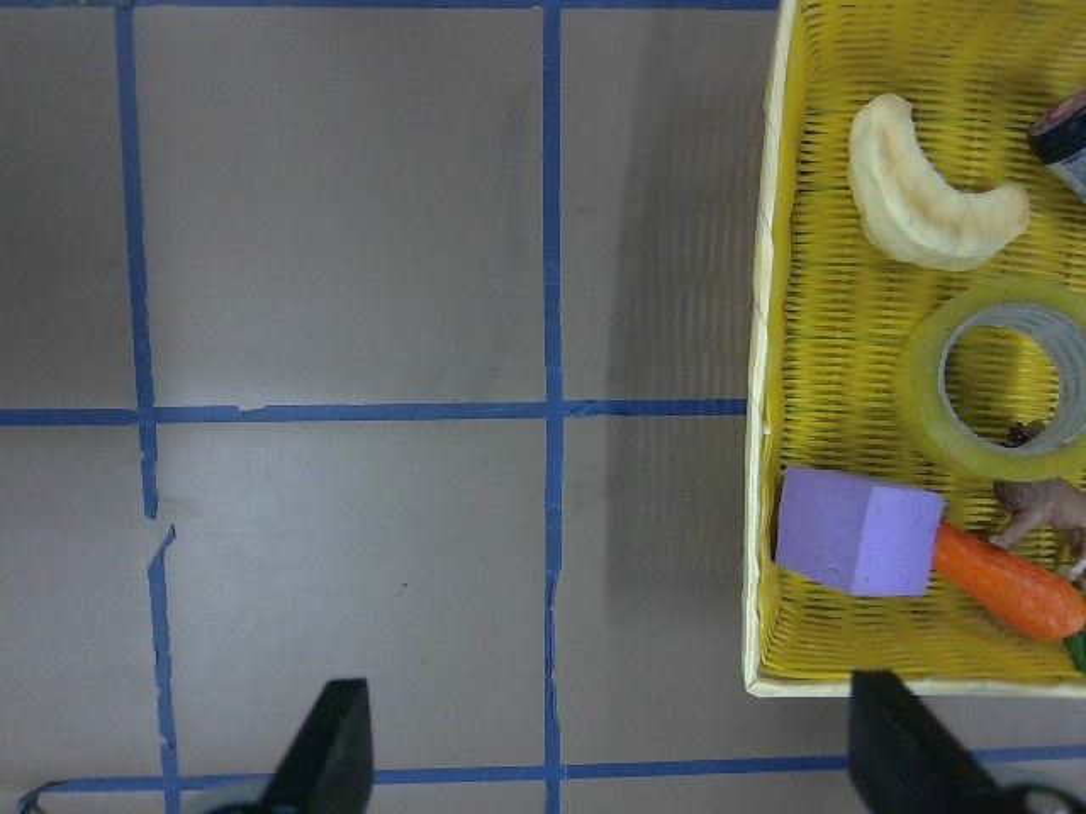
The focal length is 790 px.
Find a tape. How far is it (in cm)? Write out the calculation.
Pixel: (1039, 309)
Opposite edges: (990, 282), (990, 479)
Size in the image = 479 - 282 = 197 px
Real size ≈ 10.6 cm
Distance = focal length · real size / size in the image = 790 · 10.6 / 197 = 42.5 cm
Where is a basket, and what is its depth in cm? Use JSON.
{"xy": [978, 68], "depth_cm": 45.5}
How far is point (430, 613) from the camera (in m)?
0.49
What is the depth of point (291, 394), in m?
0.47
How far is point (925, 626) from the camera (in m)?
0.48
